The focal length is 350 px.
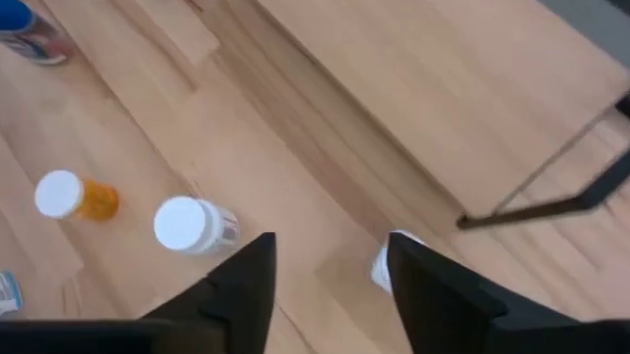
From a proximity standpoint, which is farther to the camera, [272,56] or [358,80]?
[272,56]

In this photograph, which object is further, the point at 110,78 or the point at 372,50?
the point at 110,78

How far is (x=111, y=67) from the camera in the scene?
42.0 centimetres

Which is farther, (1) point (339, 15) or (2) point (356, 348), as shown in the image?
(1) point (339, 15)

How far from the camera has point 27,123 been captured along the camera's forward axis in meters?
0.411

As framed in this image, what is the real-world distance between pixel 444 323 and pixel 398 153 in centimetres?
31.0

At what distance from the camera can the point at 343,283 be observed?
1.134 ft

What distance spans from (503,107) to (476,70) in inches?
1.69

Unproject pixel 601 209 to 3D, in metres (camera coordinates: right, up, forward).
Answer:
(0.277, -0.032, 0.346)

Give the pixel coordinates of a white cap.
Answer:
(383, 268)

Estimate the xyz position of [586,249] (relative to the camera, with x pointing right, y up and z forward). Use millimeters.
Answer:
(258, -70, 339)

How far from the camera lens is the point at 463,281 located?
7.3cm

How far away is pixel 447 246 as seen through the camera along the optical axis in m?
0.348

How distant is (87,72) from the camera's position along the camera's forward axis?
421mm

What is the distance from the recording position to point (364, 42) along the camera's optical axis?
0.354 metres

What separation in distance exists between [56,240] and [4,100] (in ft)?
0.649

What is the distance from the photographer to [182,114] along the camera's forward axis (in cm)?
39.9

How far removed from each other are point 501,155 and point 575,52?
12.5 cm
